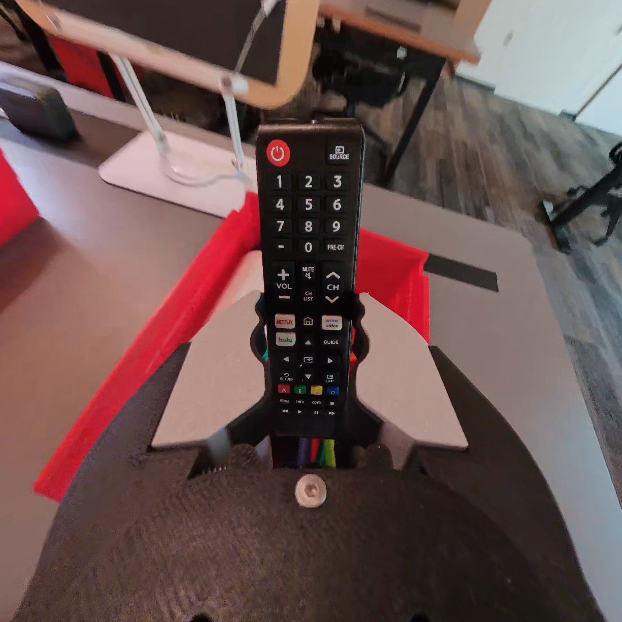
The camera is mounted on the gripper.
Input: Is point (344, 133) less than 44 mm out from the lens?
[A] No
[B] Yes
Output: A
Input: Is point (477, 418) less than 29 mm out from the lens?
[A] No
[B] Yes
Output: A
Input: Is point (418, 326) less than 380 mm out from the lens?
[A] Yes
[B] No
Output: A
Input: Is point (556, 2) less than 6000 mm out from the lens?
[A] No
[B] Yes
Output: B
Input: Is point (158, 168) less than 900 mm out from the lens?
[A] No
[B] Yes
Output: B
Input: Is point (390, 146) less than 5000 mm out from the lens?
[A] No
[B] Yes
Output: B
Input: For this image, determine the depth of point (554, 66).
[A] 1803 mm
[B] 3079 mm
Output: B
